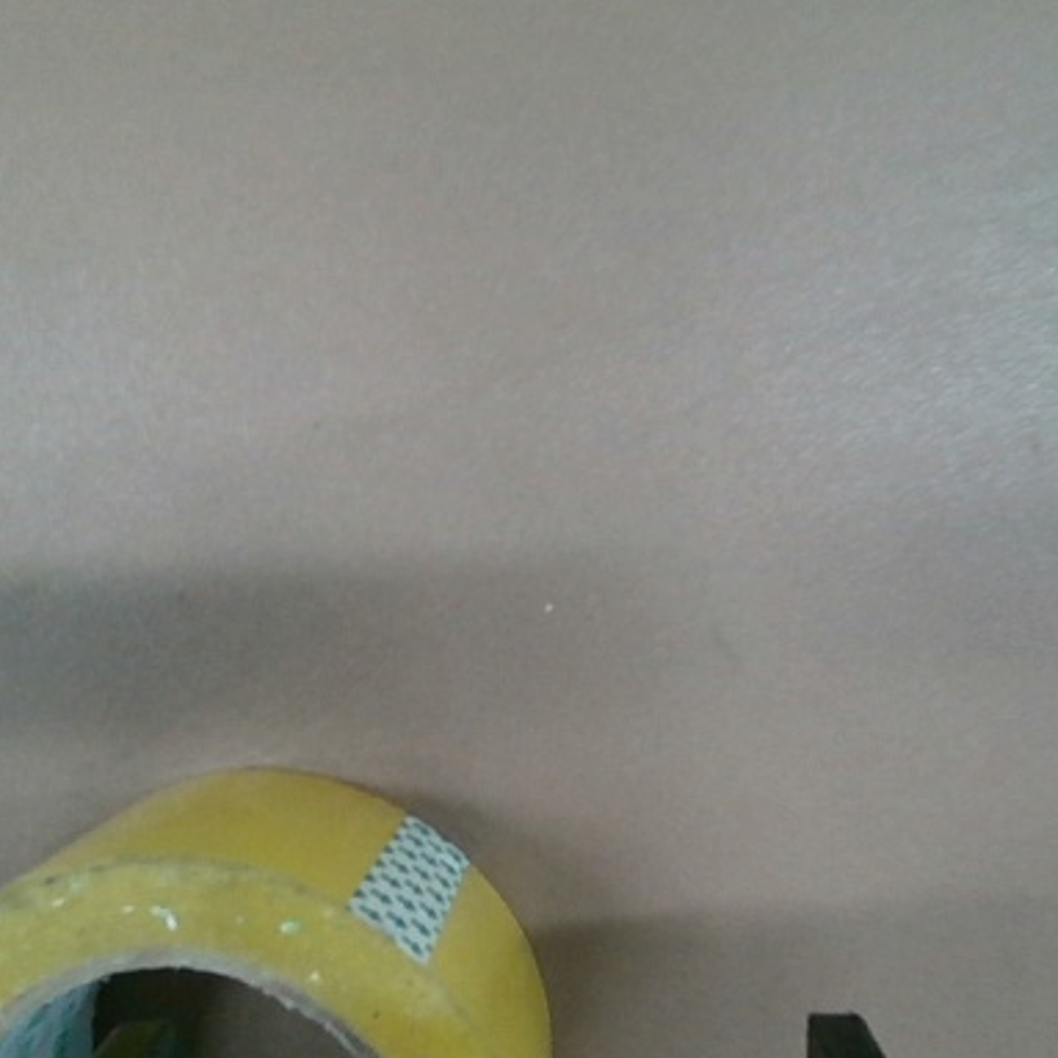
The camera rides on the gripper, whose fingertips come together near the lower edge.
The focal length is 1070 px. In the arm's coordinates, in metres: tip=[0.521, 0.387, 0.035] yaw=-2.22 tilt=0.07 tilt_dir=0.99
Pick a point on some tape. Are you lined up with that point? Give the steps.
Tape: at (296, 885)
Spot straight below the gripper: (494, 1037)
Offset right in the image ≈ -0.027 m
Offset up in the image ≈ 0.026 m
Image right, in the arm's axes = (cos(yaw), sin(yaw)) = (cos(-2.22), sin(-2.22)) = (-0.605, -0.797)
Image up, in the arm's axes = (-sin(yaw), cos(yaw)) = (0.797, -0.605)
Move = offset right × image right + offset up × image up = -0.027 × (-0.605, -0.797) + 0.026 × (0.797, -0.605) = (0.037, 0.006) m
New position = tip + move = (0.521, 0.387) + (0.037, 0.006) = (0.558, 0.393) m
Length of the move = √(0.037² + 0.006²) = 0.037 m
Lined up (within 0.02 m)? 0.037 ≥ 0.02, so no
